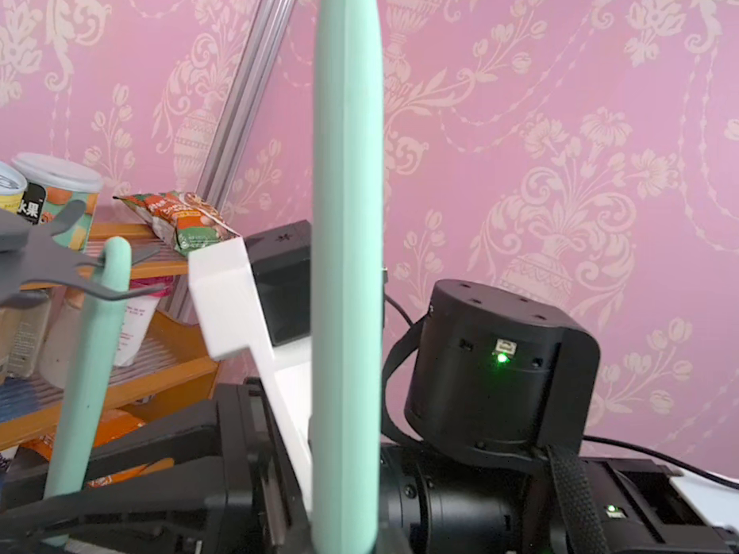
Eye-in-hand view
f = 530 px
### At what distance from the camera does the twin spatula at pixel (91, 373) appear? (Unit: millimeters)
171 mm

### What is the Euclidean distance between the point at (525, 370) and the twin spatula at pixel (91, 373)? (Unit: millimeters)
157 mm

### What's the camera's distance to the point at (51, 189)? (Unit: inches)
15.5 in

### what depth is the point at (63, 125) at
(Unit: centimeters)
55.8 cm

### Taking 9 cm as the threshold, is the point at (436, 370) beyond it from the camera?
yep

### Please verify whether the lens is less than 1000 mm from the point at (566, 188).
yep

